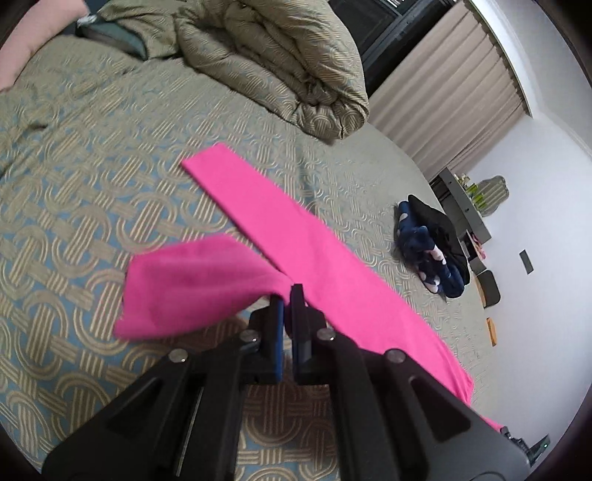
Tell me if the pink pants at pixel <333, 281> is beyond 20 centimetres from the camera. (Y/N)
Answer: Y
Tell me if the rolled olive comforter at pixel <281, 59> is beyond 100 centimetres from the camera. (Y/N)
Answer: N
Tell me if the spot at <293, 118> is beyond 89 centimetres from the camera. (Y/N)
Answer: N
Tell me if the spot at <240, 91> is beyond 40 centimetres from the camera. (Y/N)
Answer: Y
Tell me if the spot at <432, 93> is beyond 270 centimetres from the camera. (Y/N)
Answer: N
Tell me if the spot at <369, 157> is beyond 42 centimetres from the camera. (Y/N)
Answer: Y
